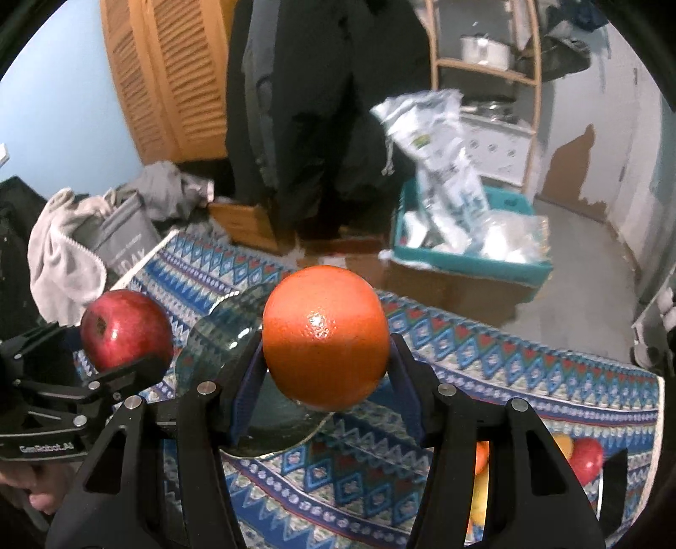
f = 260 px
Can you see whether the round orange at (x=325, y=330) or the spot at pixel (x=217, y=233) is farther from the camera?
the spot at pixel (x=217, y=233)
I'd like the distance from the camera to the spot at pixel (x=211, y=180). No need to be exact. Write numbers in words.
ninety-nine centimetres
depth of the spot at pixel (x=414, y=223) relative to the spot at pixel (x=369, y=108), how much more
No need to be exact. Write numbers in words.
nine centimetres
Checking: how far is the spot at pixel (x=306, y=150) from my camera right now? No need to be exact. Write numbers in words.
fifty-two centimetres
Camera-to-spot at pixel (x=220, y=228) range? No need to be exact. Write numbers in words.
one hundred one centimetres
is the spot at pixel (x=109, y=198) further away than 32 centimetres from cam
yep
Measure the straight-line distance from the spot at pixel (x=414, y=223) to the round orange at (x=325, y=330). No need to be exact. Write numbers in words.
fifty-two centimetres
